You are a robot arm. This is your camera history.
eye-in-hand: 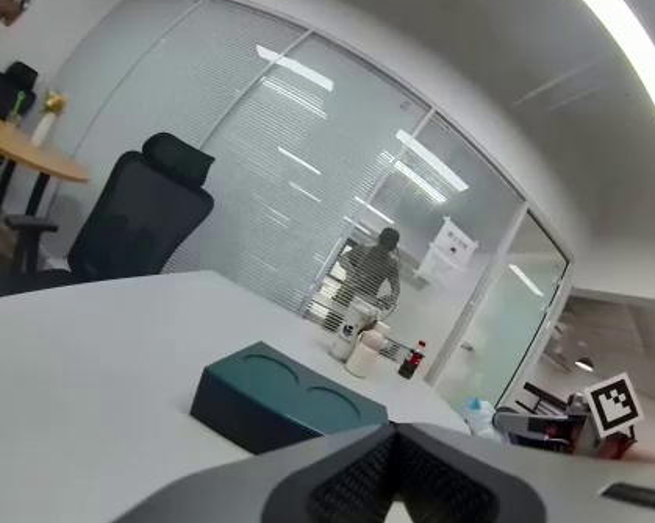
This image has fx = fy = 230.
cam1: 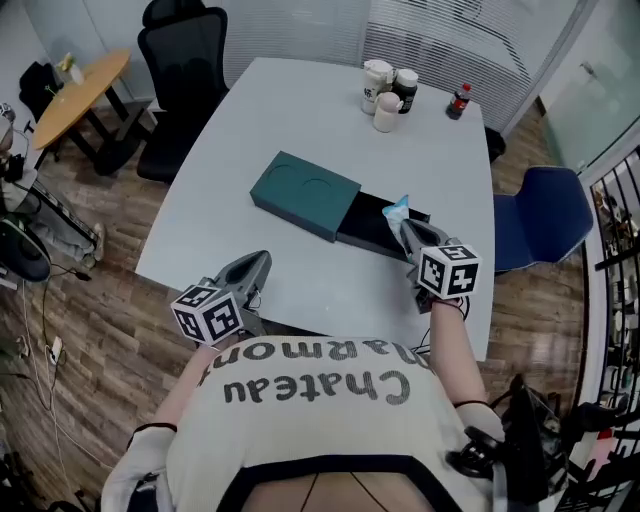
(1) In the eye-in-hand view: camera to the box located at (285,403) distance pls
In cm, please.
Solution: 24 centimeters.
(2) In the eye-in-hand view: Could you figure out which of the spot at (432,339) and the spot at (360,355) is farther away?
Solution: The spot at (432,339).
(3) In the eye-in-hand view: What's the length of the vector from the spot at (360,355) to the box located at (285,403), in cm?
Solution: 41 centimeters.
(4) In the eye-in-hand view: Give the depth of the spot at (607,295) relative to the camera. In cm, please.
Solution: 124 centimeters.
